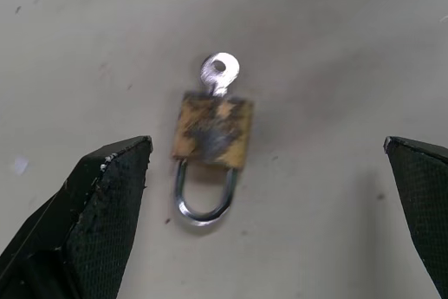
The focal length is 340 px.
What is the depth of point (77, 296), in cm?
6.1
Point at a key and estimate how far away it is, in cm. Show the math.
Pixel: (220, 74)
Endpoints: (203, 63), (232, 82)
Span in the image = √((232 - 203)² + (82 - 63)²) = 35 px
Actual span ≈ 1.2 cm
Depth = focal length · actual span / span in the image = 340 · 1.2 / 35 = 11.7 cm
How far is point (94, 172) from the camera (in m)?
0.069
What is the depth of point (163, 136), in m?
0.115
